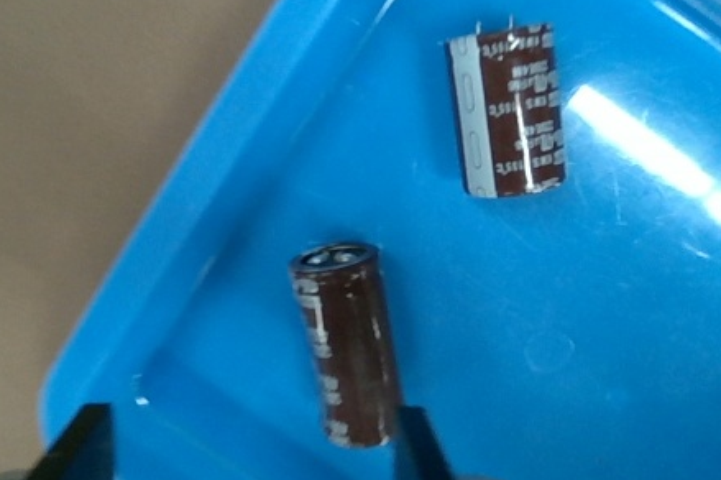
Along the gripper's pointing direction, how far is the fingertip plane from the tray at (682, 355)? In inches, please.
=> about 1.9 in
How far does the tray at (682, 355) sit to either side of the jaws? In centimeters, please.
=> 14.0 cm to the right
